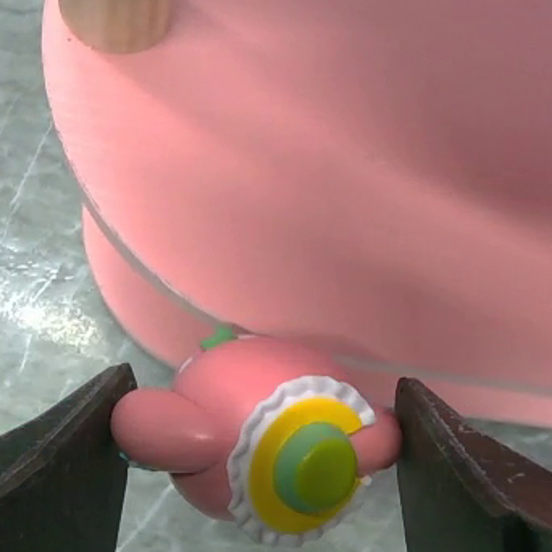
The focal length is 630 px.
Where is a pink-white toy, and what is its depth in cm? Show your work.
Pixel: (270, 444)
Edge pixels: (182, 367), (344, 513)
Size in pixels = √((344 - 182)² + (513 - 367)²) = 218 px
True size ≈ 4.7 cm
Distance = focal length · true size / size in pixels = 630 · 4.7 / 218 = 13.6 cm
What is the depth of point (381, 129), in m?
0.192
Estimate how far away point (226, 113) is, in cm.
17.9
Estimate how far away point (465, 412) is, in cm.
37.2
